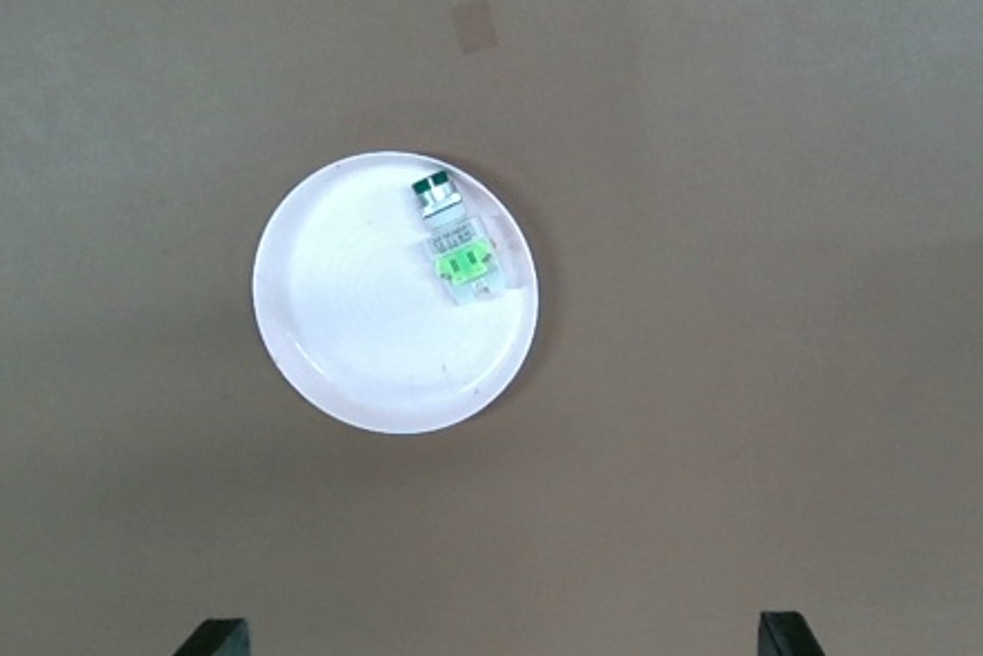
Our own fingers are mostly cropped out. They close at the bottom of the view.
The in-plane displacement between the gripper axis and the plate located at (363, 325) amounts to 12 centimeters left and 1 centimeter up.
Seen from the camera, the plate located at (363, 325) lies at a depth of 58 centimeters.
